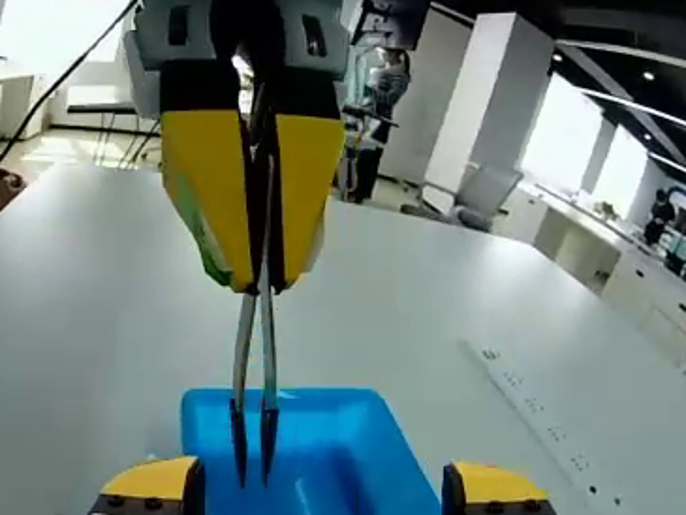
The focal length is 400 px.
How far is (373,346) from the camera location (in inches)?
14.97

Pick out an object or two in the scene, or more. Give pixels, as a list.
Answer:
- tweezers (269,337)

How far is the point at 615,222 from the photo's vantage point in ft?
13.519

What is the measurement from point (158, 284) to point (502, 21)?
4.541 metres

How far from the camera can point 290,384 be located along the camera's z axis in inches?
11.75

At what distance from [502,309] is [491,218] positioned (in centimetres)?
199.2

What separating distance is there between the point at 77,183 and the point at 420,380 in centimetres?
57.6

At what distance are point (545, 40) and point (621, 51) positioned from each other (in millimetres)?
896

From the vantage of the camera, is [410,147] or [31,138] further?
[410,147]

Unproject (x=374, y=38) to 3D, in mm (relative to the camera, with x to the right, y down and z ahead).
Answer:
(166, -1089, 1760)

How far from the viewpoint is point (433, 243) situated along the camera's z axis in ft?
2.471

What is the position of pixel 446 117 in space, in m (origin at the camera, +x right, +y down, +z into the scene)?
(1.206, -1.642, 4.342)

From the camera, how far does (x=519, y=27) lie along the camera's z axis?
11.274 ft

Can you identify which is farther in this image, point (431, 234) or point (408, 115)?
point (408, 115)

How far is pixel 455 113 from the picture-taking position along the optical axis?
4.214 m

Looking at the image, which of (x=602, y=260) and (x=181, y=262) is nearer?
(x=181, y=262)

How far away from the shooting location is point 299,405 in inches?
8.69

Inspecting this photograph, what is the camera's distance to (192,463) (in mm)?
92
